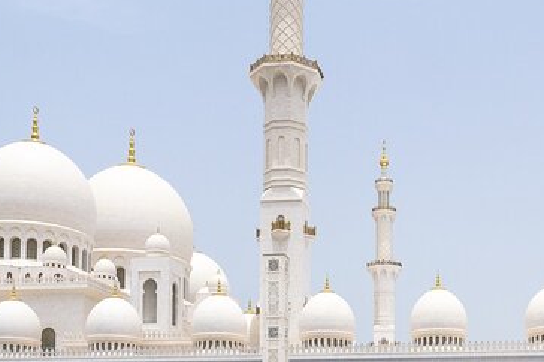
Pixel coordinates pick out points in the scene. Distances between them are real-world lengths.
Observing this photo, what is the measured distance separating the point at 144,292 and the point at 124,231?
412 cm

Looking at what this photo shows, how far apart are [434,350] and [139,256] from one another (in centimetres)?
1492

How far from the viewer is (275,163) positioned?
42.1 m

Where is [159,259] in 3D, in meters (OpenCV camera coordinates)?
(-4.35, 3.03, 47.08)

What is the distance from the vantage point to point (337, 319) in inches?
1646

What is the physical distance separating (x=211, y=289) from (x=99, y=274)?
634 centimetres

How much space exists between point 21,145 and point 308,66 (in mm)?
13263

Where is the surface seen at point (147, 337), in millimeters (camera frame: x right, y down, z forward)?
(-4525, 5674, 44372)

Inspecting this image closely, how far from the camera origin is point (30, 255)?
4733 cm

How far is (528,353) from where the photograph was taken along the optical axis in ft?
128

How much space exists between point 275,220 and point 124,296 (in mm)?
9353

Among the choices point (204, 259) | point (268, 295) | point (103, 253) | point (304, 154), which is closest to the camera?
point (268, 295)

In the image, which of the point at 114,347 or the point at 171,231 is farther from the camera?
the point at 171,231

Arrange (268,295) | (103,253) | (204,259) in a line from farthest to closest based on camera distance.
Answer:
(204,259)
(103,253)
(268,295)

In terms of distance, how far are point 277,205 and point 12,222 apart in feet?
37.4

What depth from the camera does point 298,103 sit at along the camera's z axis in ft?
139

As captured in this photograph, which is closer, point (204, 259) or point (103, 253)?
point (103, 253)

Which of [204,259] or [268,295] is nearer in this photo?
[268,295]

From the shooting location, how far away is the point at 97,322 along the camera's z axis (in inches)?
1679

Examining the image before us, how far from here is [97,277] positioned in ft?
157

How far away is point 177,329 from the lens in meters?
47.1

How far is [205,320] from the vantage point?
42766mm

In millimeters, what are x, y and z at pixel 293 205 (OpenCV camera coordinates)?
(747, 847, 41556)
